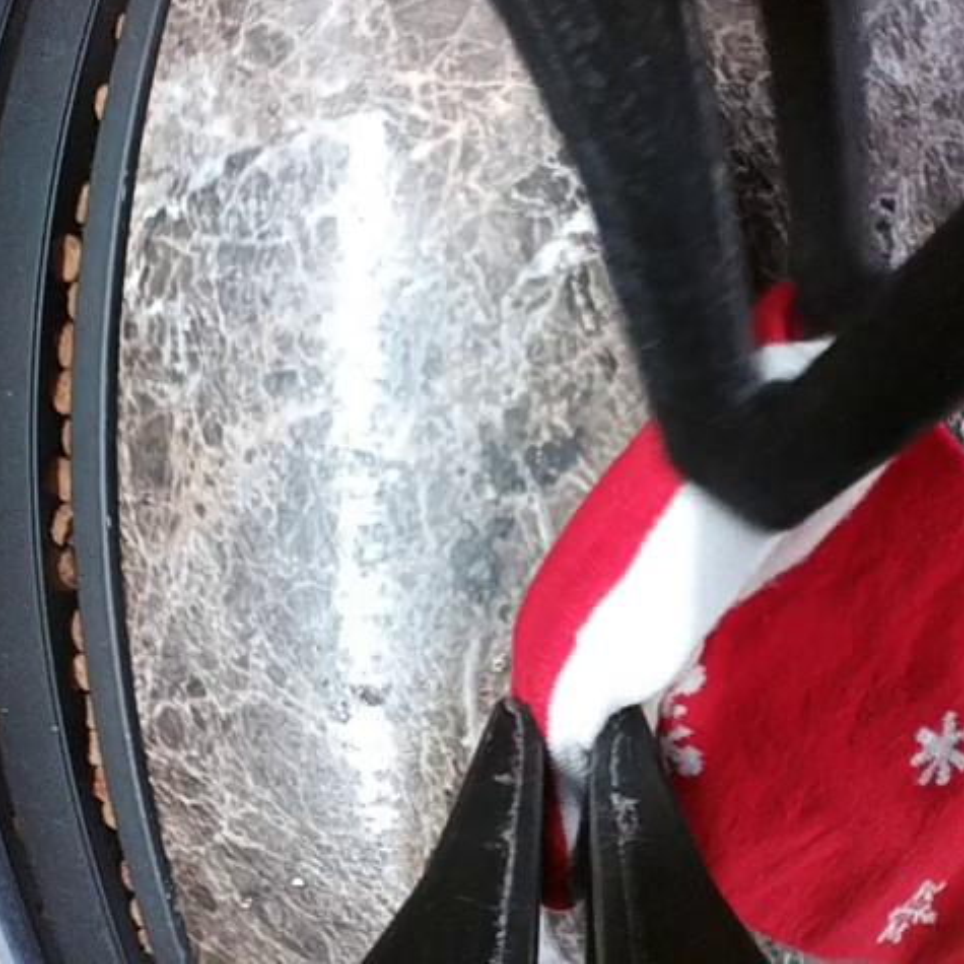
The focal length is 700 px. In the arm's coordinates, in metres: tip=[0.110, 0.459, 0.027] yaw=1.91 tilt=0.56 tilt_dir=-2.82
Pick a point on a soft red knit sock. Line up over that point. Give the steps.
Soft red knit sock: pixel (944, 739)
Spot straight below the gripper: (563, 679)
Error right in the image ≈ 0.057 m
Error up in the image ≈ -0.010 m
Image right, in the arm's axes = (cos(yaw), sin(yaw)) = (cos(1.91), sin(1.91)) = (-0.333, 0.943)
Image up, in the arm's axes = (-sin(yaw), cos(yaw)) = (-0.943, -0.333)
Move = error right × image right + error up × image up = 0.057 × (-0.333, 0.943) + (-0.010) × (-0.943, -0.333) = (-0.010, 0.057) m
New position = tip + move = (0.110, 0.459) + (-0.010, 0.057) = (0.100, 0.516) m
Distance to move = √((-0.010)² + 0.057²) = 0.058 m
Already lined up (within 0.02 m)? 0.058 ≥ 0.02, so no
